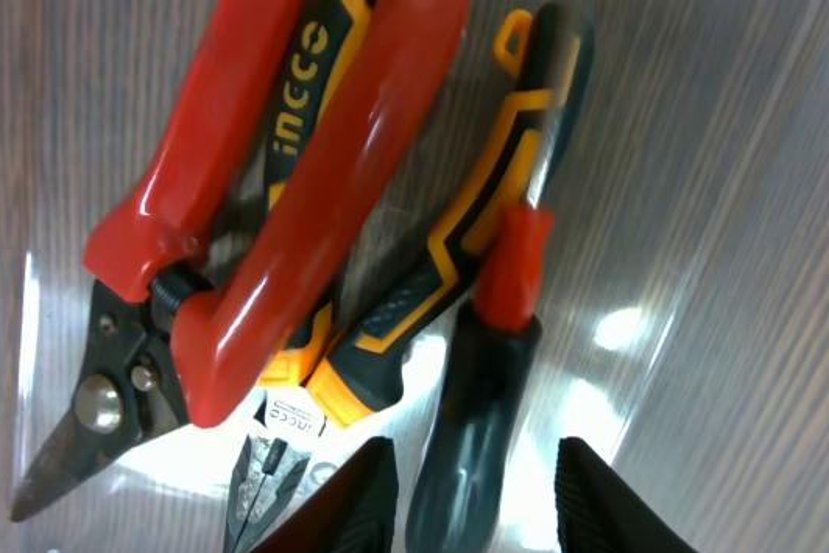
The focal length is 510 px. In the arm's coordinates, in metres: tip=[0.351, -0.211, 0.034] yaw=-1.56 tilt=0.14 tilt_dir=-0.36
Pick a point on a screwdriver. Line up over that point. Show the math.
Screwdriver: pixel (499, 327)
Spot straight below the gripper: (474, 421)
Offset right in the picture ≈ 0.005 m
Offset up in the picture ≈ 0.021 m
Picture right, in the arm's axes = (cos(yaw), sin(yaw)) = (cos(-1.56), sin(-1.56)) = (0.011, -1.000)
Picture up, in the arm's axes = (-sin(yaw), cos(yaw)) = (1.000, 0.011)
Move = offset right * picture right + offset up * picture up = 0.005 * (0.011, -1.000) + 0.021 * (1.000, 0.011) = (0.021, -0.005) m
New position = tip + move = (0.351, -0.211) + (0.021, -0.005) = (0.372, -0.216) m
Length of the move = sqrt(0.021^2 + (-0.005)^2) = 0.022 m
Lined up before the move (within 0.02 m)? 0.022 >= 0.02, so no
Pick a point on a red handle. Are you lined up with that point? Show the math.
Red handle: pixel (236, 321)
Spot straight below the gripper: (474, 421)
Offset right in the picture ≈ -0.046 m
Offset up in the picture ≈ 0.024 m
Picture right, in the arm's axes = (cos(yaw), sin(yaw)) = (cos(-1.56), sin(-1.56)) = (0.011, -1.000)
Picture up, in the arm's axes = (-sin(yaw), cos(yaw)) = (1.000, 0.011)
Move = offset right * picture right + offset up * picture up = -0.046 * (0.011, -1.000) + 0.024 * (1.000, 0.011) = (0.023, 0.046) m
New position = tip + move = (0.351, -0.211) + (0.023, 0.046) = (0.374, -0.165) m
Length of the move = sqrt(0.023^2 + 0.046^2) = 0.051 m
Lined up (within 0.02 m)? 0.051 >= 0.02, so no
